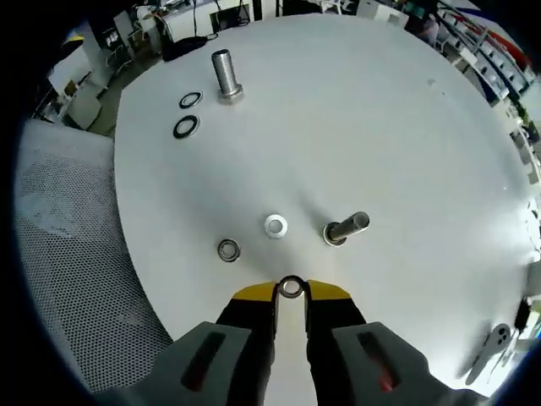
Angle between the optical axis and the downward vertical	17°
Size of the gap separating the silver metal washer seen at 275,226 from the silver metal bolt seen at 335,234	2.7 centimetres
